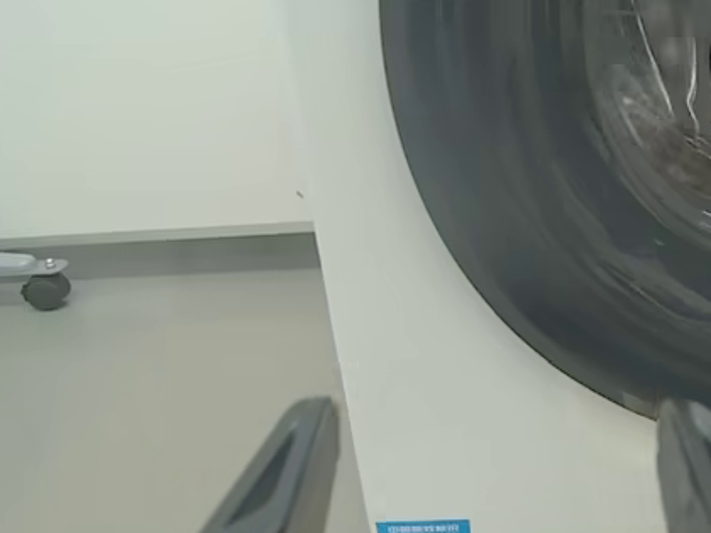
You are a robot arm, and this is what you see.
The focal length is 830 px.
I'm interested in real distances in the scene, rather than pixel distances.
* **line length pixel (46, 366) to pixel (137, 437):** 23 cm
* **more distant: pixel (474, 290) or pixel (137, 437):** pixel (137, 437)
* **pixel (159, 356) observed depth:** 109 cm
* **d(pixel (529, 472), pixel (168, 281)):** 84 cm
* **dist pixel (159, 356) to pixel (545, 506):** 66 cm
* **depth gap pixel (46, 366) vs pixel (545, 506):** 57 cm
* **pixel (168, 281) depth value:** 127 cm
